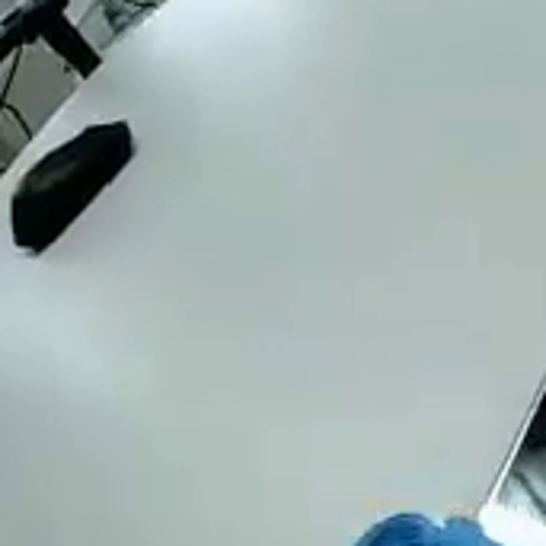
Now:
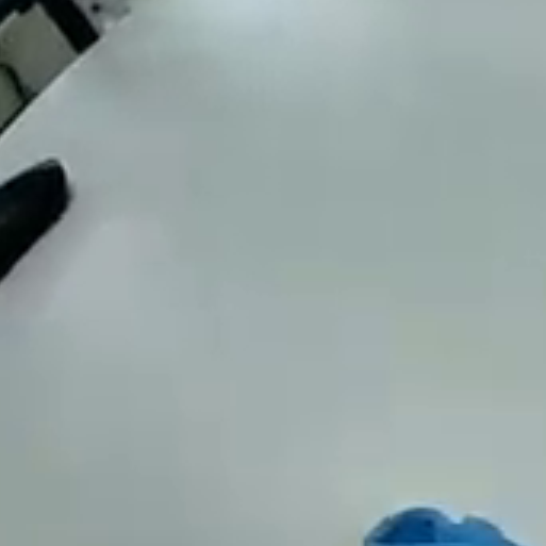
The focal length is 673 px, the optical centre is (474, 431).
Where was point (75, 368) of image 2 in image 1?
[175, 249]
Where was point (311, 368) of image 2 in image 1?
[417, 180]
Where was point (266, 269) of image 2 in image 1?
[356, 135]
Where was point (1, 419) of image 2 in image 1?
[97, 312]
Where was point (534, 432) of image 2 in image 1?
out of view
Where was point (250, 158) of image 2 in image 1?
[315, 77]
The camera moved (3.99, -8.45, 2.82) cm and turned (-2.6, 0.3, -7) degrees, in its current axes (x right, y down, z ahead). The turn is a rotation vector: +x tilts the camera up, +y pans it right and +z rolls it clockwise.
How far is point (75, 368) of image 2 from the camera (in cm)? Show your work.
Match in image 1: (175, 249)
Lens distortion: too large to triangulate
Depth ~ 24.1 cm
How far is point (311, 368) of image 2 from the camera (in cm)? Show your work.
Match in image 1: (417, 180)
Lens distortion: too large to triangulate
Depth ~ 20.0 cm
